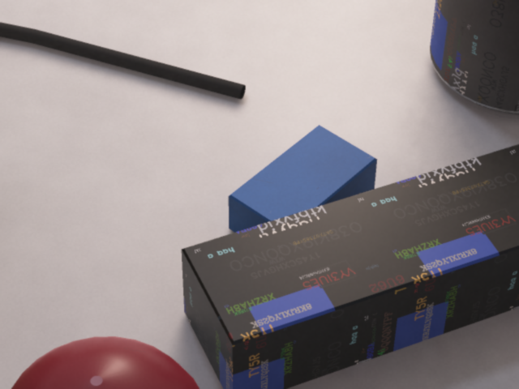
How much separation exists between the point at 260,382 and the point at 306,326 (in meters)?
0.027

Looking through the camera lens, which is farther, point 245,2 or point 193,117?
point 245,2

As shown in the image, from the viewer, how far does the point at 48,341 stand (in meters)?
0.483

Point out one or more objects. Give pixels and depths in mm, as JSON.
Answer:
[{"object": "block", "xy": [302, 180], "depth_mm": 514}]

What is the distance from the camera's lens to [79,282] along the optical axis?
0.503m

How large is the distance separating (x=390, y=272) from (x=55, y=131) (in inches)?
6.61

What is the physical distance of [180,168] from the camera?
54.4 centimetres

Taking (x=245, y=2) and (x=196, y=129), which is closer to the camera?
(x=196, y=129)

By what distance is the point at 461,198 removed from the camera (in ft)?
1.590

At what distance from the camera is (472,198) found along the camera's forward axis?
1.591ft

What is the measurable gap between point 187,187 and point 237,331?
0.108 meters

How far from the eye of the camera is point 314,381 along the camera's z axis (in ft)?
1.549

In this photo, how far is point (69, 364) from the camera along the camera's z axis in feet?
1.298

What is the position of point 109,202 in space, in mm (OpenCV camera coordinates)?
(-58, 3, 531)

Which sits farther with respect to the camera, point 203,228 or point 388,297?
point 203,228

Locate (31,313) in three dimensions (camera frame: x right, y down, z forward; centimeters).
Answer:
(-8.1, 4.2, 49.2)

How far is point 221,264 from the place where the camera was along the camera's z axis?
46.2cm

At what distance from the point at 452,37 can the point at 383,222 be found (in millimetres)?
114
